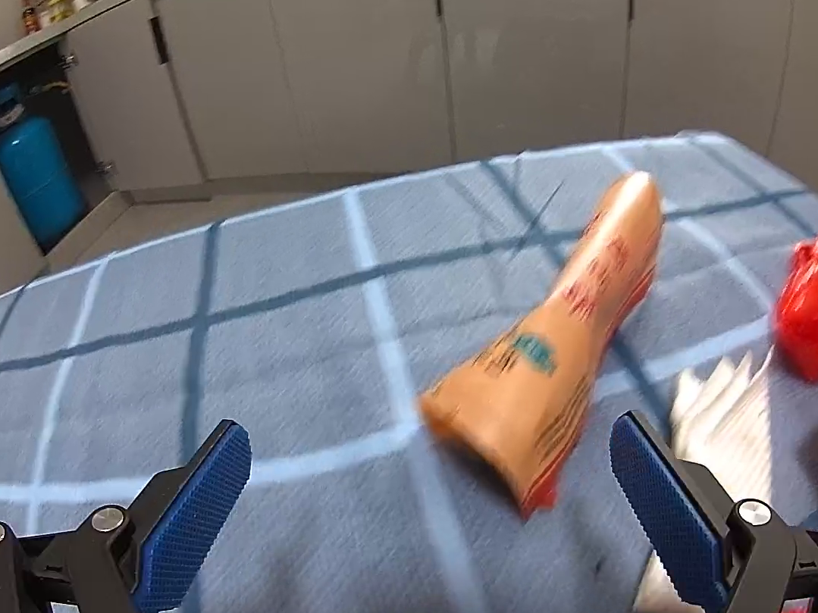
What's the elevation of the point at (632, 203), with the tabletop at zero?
about 56 mm
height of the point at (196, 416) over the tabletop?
about 0 mm
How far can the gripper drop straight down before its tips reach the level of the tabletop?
about 55 mm
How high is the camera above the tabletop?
about 168 mm
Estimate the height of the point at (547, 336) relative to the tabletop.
about 51 mm
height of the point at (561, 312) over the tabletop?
about 53 mm
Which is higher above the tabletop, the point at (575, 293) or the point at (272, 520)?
the point at (575, 293)
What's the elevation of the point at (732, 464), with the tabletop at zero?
about 19 mm
